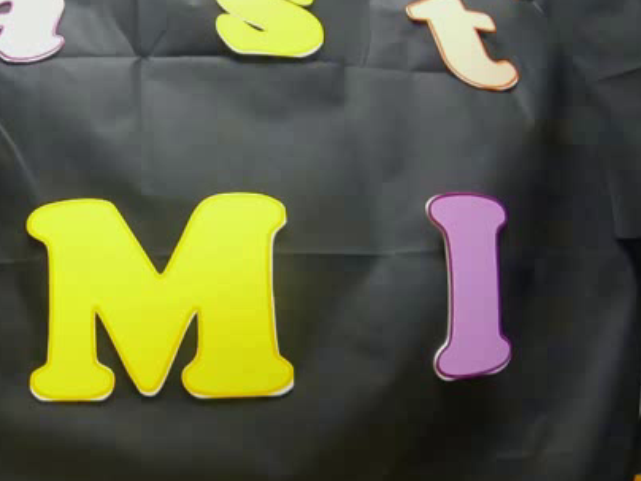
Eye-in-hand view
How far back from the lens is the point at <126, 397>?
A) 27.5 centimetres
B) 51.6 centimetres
B)
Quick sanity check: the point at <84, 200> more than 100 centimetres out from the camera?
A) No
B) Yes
A)
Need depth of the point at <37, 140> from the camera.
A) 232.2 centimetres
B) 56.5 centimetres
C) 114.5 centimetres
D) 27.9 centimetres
B)
